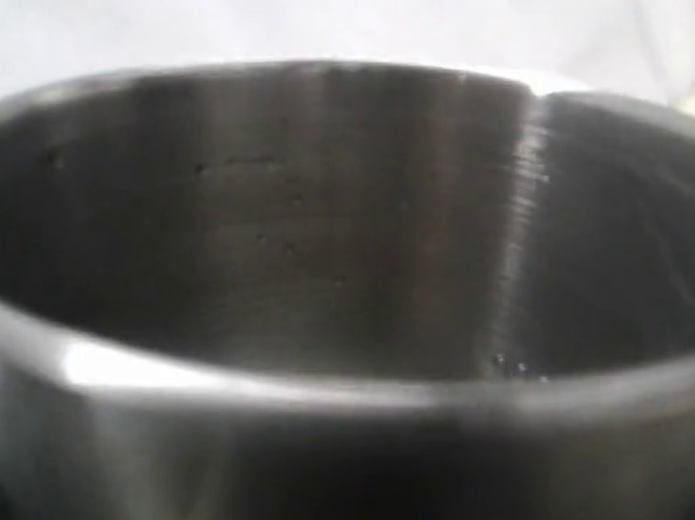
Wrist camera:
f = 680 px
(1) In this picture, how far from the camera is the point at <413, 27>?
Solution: approximately 20.6 inches
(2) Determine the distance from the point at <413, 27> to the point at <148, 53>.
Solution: approximately 8.6 inches
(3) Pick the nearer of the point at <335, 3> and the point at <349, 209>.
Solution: the point at <349, 209>
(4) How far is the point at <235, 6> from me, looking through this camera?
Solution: approximately 16.7 inches
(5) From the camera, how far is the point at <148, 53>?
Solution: approximately 15.3 inches
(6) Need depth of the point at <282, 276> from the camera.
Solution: approximately 5.8 inches
